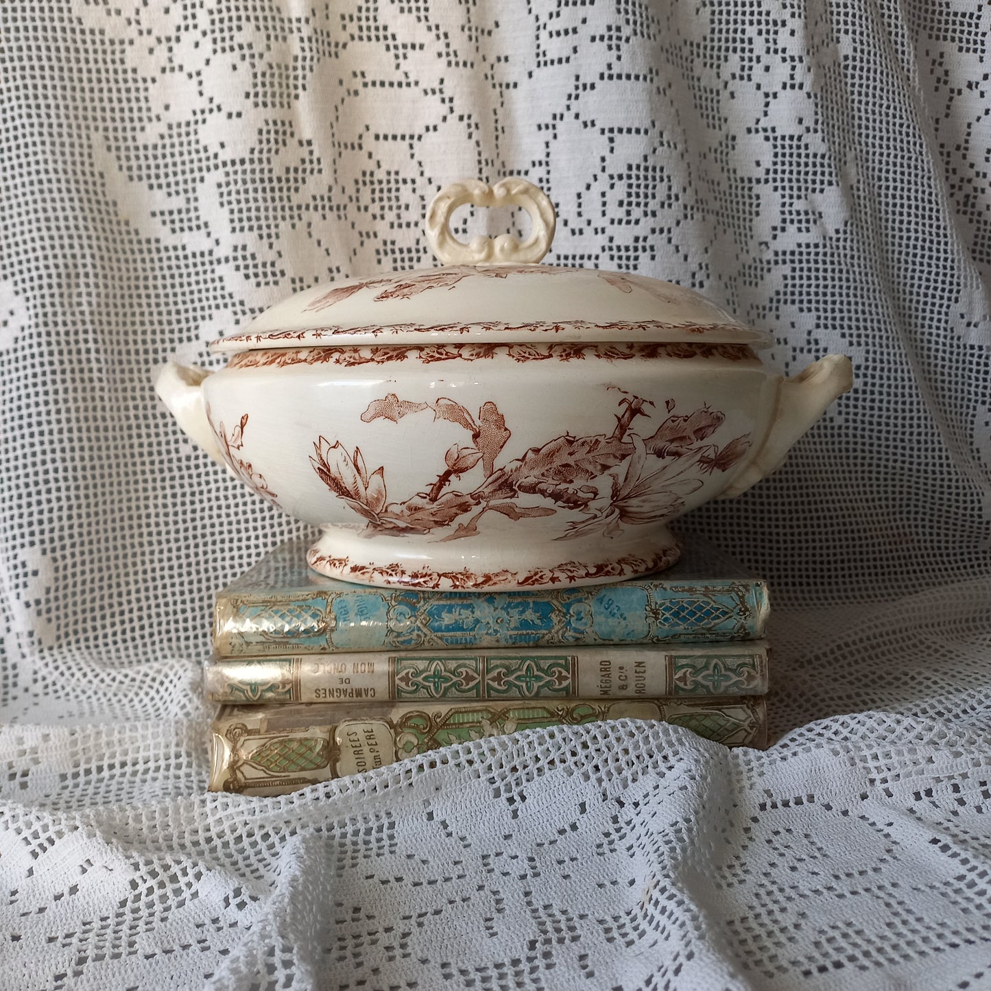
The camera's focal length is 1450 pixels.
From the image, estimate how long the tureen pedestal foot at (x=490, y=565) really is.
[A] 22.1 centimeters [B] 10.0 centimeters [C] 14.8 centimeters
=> [C] 14.8 centimeters
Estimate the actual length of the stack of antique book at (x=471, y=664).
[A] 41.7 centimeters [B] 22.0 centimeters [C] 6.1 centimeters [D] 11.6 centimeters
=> [B] 22.0 centimeters
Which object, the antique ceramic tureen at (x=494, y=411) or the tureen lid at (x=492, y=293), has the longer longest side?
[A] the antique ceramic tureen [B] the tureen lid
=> [A] the antique ceramic tureen
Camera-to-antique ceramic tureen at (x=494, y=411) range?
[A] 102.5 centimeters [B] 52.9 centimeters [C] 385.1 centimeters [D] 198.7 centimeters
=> [B] 52.9 centimeters
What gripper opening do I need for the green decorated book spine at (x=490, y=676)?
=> 1.9 centimeters
